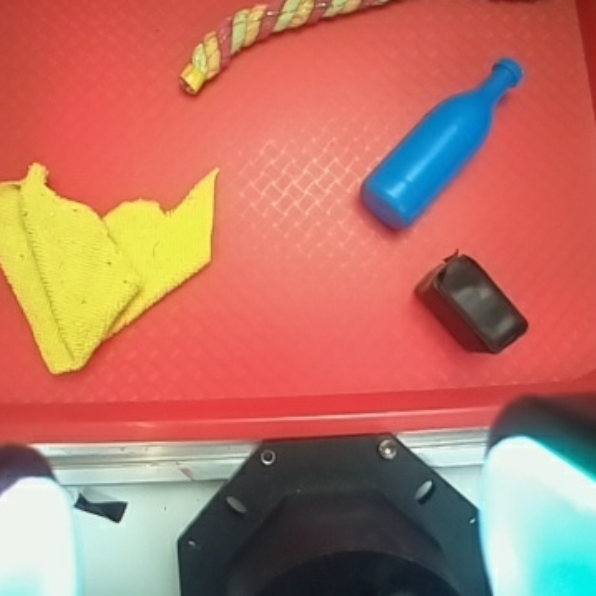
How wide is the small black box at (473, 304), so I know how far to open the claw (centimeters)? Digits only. 4.9
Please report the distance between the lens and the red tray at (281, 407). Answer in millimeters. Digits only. 278
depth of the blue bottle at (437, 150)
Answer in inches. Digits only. 10.8
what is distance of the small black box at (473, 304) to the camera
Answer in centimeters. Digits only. 25.9
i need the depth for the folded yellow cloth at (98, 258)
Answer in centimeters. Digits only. 28.4
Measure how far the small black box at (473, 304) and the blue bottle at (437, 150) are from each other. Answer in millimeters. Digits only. 79
